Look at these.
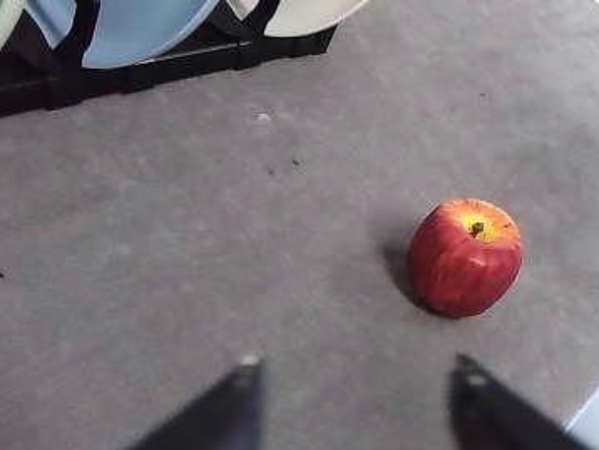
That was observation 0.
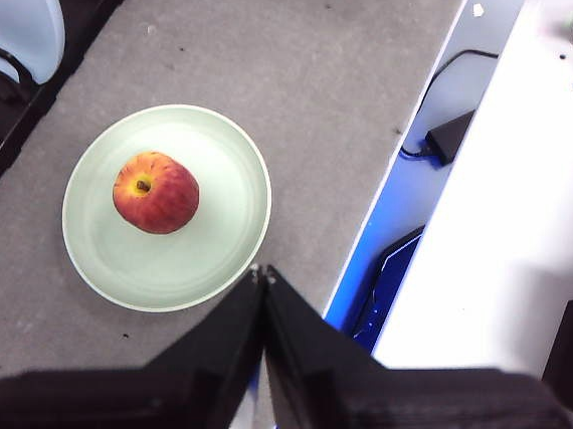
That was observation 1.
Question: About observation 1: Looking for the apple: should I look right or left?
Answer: left

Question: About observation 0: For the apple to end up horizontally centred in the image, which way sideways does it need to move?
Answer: left

